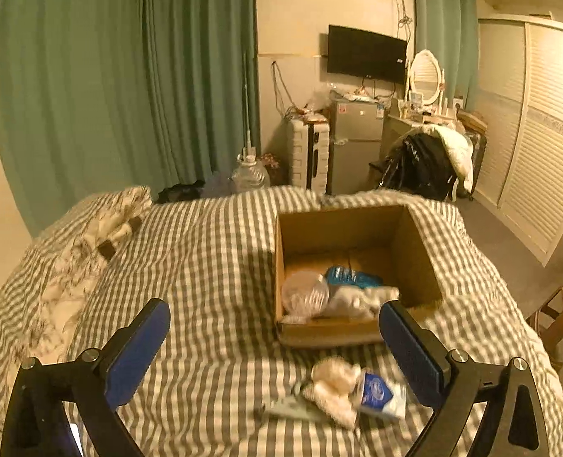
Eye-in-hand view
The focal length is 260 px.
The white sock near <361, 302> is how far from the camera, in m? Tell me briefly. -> About 0.331 meters from the camera.
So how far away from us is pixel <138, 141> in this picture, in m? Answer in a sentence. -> I'd estimate 1.601 meters.
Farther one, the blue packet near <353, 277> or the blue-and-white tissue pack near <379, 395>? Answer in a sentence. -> That's the blue packet.
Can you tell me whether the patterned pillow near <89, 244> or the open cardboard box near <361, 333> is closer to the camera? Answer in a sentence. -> The open cardboard box is closest.
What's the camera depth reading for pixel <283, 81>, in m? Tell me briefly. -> 1.835 meters.
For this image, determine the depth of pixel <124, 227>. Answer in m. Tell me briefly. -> 0.468 meters or so.
